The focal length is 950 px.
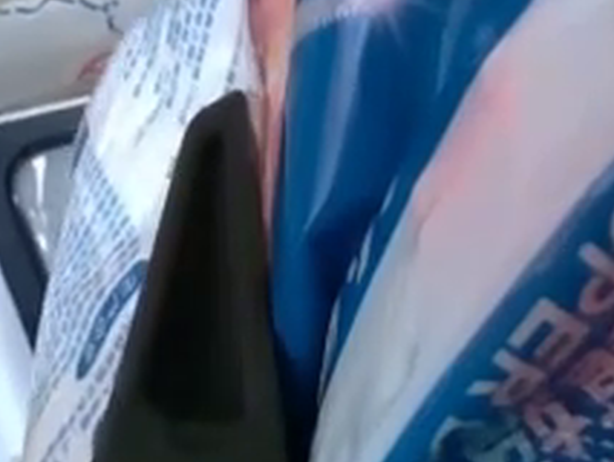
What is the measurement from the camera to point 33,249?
24.0cm

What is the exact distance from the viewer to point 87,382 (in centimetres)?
11.9

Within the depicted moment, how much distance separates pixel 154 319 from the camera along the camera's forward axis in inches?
3.25

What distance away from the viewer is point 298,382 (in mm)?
79

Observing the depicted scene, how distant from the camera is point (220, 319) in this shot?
8.3 centimetres

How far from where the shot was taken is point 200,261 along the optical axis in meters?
0.087

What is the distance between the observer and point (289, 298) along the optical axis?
8.0cm

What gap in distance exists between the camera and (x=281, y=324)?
0.081 meters

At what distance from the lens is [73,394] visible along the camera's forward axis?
0.122 metres
